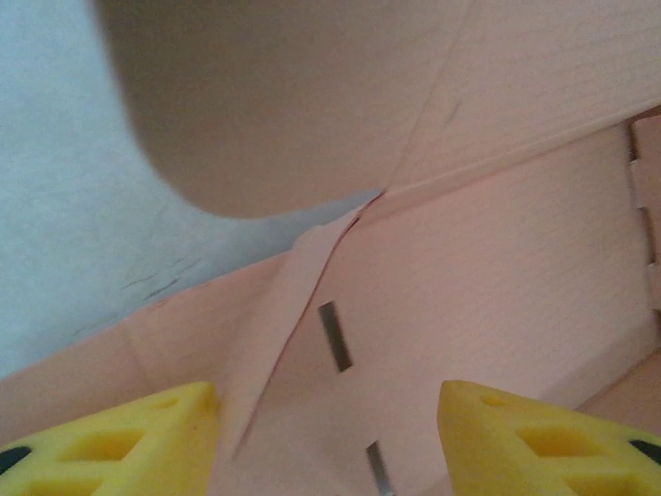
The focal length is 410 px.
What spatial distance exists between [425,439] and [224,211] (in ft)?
0.330

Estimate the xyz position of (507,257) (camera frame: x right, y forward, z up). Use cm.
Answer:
(6.6, 14.5, -0.3)

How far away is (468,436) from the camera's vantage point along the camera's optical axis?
7.6 cm

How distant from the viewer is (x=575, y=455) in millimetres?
67

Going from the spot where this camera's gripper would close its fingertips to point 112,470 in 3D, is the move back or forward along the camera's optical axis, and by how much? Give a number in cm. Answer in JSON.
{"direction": "back", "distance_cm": 3.5}

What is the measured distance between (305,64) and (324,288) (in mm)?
64

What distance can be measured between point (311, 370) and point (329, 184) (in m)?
0.055

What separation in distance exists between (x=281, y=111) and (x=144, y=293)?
61 mm

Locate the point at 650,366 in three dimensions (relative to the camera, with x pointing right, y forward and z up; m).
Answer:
(0.138, 0.170, -0.050)

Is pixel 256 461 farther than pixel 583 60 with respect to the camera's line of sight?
No

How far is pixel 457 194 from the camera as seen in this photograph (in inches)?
5.30

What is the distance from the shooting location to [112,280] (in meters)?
0.102

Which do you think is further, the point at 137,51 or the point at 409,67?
the point at 409,67

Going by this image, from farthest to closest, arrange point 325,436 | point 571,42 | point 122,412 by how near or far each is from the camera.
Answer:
point 571,42 > point 325,436 > point 122,412

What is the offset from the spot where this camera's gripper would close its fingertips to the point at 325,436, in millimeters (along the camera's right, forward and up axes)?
(0, 31, -22)

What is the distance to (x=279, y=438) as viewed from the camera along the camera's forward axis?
11.8 centimetres

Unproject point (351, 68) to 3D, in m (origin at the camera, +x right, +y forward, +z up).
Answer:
(0.008, 0.118, 0.053)

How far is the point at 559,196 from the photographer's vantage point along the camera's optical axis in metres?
0.151

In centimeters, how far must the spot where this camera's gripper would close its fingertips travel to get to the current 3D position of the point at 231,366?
3.3

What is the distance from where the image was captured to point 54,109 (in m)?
0.095

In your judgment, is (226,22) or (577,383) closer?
(226,22)

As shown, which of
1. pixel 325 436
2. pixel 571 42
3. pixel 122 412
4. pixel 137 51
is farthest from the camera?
pixel 571 42

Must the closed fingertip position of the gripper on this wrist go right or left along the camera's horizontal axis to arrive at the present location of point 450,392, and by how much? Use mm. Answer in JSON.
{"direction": "right", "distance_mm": 26}

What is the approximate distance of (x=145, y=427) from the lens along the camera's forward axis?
70 millimetres

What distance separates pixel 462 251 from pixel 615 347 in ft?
0.298

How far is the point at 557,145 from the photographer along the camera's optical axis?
0.489ft

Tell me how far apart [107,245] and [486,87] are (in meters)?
0.127
